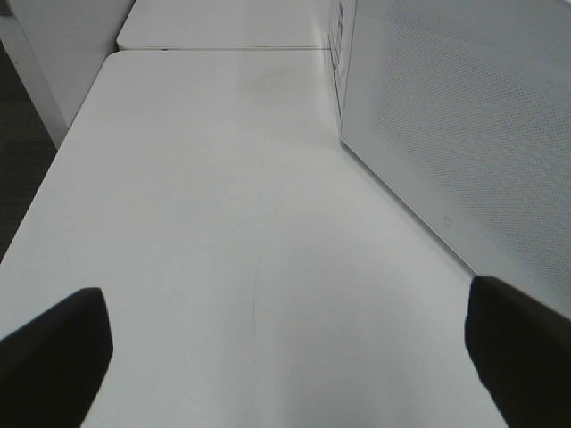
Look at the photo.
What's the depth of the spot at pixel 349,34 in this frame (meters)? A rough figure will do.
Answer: approximately 0.47m
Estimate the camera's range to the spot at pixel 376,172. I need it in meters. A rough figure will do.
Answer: approximately 0.51m
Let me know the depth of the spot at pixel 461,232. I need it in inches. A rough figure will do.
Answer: approximately 16in
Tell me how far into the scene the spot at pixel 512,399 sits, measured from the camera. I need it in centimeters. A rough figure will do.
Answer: approximately 10cm
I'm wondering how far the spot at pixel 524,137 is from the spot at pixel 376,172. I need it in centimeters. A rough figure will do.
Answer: approximately 20cm
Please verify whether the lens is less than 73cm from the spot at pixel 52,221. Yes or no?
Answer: yes
